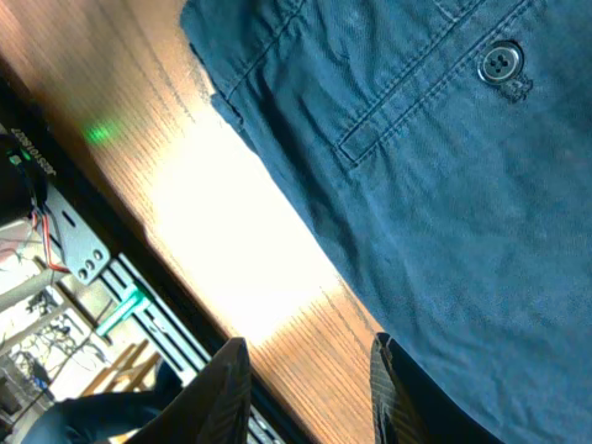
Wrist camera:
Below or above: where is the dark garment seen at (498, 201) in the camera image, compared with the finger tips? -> Above
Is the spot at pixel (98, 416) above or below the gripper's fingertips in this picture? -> Below
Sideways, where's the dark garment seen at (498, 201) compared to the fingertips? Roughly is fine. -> Right: 8 cm
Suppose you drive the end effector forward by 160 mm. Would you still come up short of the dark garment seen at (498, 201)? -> Nope
